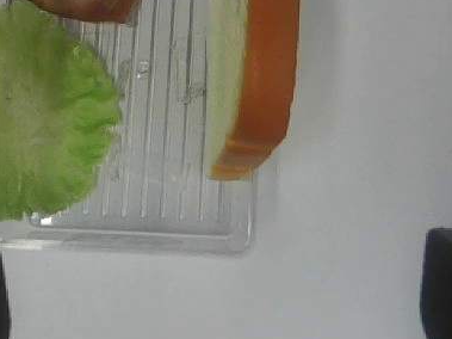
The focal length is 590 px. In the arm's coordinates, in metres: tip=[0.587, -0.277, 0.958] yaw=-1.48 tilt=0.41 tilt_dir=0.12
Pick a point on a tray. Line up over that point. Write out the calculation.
Tray: pixel (154, 202)
Going straight down, the gripper lands at: (202, 194)
Error right in the image ≈ -0.028 m
Error up in the image ≈ -0.005 m
Image right, in the arm's axes = (cos(yaw), sin(yaw)) = (cos(-1.48), sin(-1.48)) = (0.091, -0.996)
Image up, in the arm's axes = (-sin(yaw), cos(yaw)) = (0.996, 0.091)
Move = error right * image right + error up * image up = -0.028 * (0.091, -0.996) + (-0.005) * (0.996, 0.091) = (-0.008, 0.027) m
New position = tip + move = (0.587, -0.277) + (-0.008, 0.027) = (0.579, -0.250) m
Distance to move = sqrt((-0.008)^2 + 0.027^2) = 0.028 m
Lined up already (within 0.02 m)? 0.028 >= 0.02, so no
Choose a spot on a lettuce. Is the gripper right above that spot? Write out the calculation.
Lettuce: pixel (43, 116)
Going straight down, the gripper lands at: (202, 194)
Error right in the image ≈ -0.088 m
Error up in the image ≈ 0.044 m
Image right, in the arm's axes = (cos(yaw), sin(yaw)) = (cos(-1.48), sin(-1.48)) = (0.091, -0.996)
Image up, in the arm's axes = (-sin(yaw), cos(yaw)) = (0.996, 0.091)
Move = error right * image right + error up * image up = -0.088 * (0.091, -0.996) + 0.044 * (0.996, 0.091) = (0.036, 0.092) m
New position = tip + move = (0.587, -0.277) + (0.036, 0.092) = (0.623, -0.185) m
Distance to move = sqrt(0.036^2 + 0.092^2) = 0.099 m
Lined up (within 0.02 m)? 0.099 >= 0.02, so no
